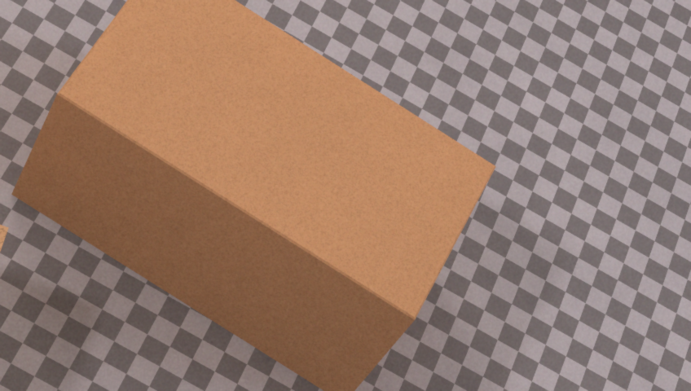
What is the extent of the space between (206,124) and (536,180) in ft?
0.790

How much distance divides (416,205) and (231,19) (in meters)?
0.124

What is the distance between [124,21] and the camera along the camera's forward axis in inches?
36.86

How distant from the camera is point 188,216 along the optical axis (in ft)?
3.040

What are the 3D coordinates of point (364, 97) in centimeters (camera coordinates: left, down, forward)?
(-0.9, -4.6, 96.5)

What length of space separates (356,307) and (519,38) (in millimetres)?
278

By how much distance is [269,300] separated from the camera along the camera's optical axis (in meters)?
0.947

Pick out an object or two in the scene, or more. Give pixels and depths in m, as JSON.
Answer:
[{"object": "box", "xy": [254, 183], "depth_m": 0.917}]

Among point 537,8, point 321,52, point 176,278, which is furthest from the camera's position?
point 537,8

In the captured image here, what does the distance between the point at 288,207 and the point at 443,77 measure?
220 mm

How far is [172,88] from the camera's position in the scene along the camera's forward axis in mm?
927

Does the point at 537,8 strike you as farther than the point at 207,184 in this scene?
Yes

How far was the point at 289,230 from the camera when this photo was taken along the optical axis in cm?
91.0

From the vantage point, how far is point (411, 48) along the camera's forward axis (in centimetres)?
111.2

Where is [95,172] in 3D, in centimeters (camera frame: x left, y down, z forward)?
(11.4, -1.1, 93.3)

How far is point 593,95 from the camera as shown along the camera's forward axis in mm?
1144

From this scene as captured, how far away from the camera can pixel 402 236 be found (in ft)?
3.056
